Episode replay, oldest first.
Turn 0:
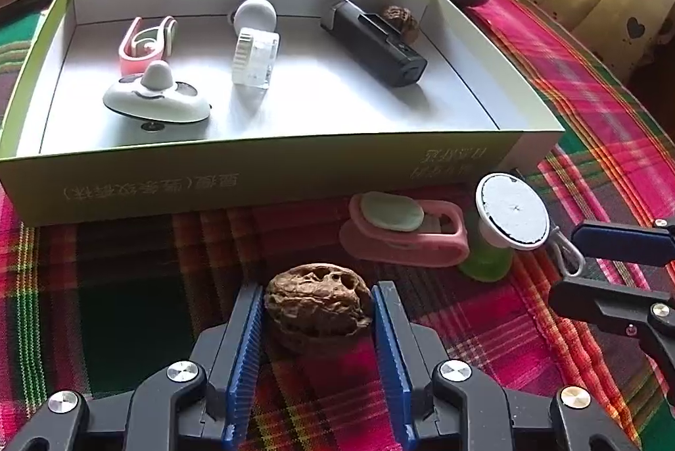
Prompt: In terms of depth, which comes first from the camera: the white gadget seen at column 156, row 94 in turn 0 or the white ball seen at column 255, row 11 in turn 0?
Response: white gadget

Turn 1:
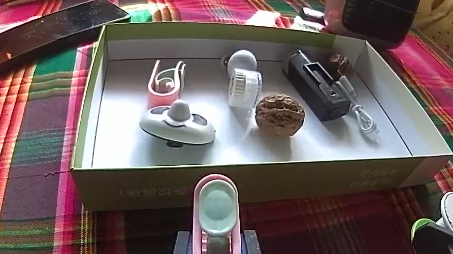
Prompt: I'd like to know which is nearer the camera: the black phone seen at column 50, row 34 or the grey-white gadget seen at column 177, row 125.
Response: grey-white gadget

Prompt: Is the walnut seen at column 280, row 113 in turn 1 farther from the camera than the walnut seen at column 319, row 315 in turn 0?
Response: yes

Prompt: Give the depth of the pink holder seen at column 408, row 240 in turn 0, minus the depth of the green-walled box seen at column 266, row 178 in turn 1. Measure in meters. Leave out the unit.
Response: -0.020

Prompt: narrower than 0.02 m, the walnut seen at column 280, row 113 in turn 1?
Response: no

